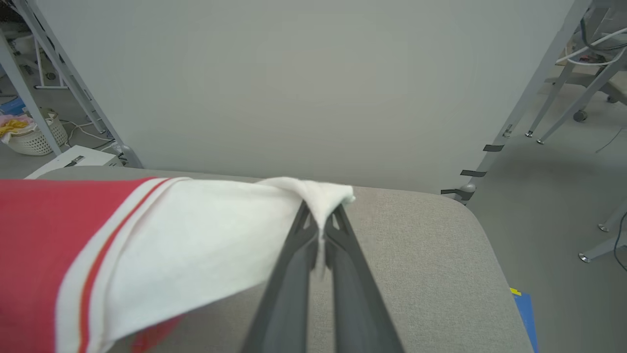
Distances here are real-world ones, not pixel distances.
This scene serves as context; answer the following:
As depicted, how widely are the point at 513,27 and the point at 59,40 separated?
3.516 ft

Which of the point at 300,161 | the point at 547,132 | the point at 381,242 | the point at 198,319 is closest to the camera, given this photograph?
the point at 198,319

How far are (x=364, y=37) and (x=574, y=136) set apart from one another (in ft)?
5.805

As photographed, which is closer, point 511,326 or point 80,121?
point 511,326

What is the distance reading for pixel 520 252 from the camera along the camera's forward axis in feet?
2.862

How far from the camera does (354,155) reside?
27.59 inches

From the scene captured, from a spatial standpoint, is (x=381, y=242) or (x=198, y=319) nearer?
(x=198, y=319)

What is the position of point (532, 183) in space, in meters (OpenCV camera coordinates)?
(1.064, 0.042, 1.128)

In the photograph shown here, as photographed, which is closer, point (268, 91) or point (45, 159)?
point (268, 91)

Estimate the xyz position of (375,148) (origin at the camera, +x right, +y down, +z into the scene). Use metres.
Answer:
(0.176, -0.074, 0.673)

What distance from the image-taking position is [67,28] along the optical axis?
572mm

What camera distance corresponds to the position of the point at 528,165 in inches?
47.86

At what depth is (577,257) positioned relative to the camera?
854 mm

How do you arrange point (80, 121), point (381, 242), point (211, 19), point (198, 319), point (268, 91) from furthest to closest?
point (80, 121), point (268, 91), point (211, 19), point (381, 242), point (198, 319)

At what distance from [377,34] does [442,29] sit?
0.121 meters

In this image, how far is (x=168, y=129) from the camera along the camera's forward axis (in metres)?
0.759

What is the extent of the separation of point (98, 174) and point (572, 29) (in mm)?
1061

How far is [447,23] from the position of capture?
1.468ft

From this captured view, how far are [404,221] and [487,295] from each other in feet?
0.558

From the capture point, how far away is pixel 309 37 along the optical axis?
50.5 cm

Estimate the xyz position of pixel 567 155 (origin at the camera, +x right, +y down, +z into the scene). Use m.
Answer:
(1.414, -0.107, 1.273)

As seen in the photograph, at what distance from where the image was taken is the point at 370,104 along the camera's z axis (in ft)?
1.922

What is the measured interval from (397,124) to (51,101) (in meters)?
2.543
